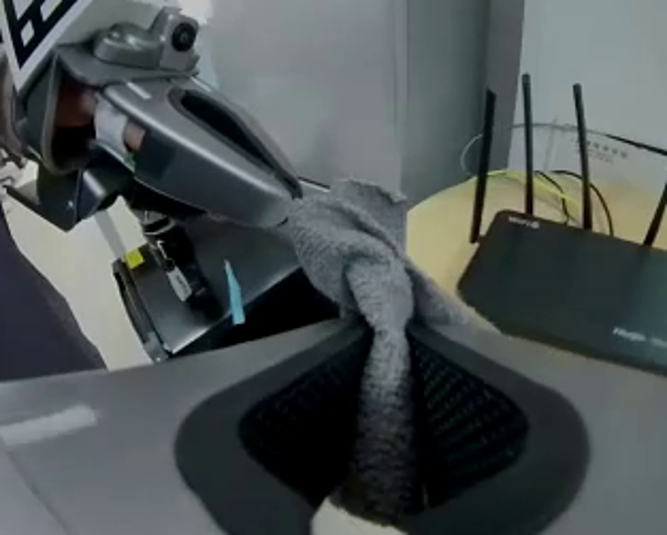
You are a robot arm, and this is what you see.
The camera's distance to pixel (305, 156) is greater than its distance to pixel (484, 237) by 28cm.
As far as I can tell, pixel (548, 280) is 30cm from the camera.
The picture puts pixel (437, 320) at a depth of 11cm.
In camera coordinates, pixel (486, 342) has a depth of 9cm.
As the crow flies, pixel (437, 320) to pixel (305, 156) is 59cm.
Between pixel (623, 156) and pixel (209, 244), the lens is nearest to pixel (623, 156).
